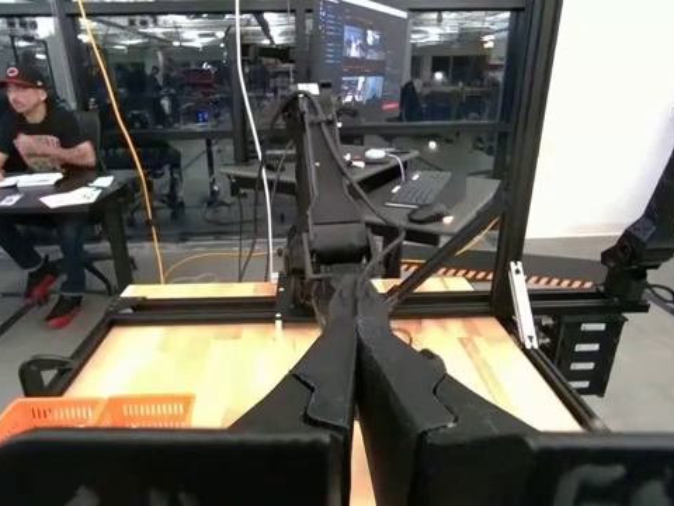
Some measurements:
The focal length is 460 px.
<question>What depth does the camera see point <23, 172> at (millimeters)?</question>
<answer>2240 mm</answer>
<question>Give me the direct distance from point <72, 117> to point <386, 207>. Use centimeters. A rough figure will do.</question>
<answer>191 cm</answer>
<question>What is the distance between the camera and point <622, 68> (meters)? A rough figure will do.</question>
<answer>2.97 m</answer>
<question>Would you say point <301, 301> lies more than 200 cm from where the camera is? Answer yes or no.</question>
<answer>No</answer>
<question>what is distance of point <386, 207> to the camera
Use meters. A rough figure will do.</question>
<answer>1.20 m</answer>
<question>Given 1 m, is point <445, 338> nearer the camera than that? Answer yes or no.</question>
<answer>Yes</answer>
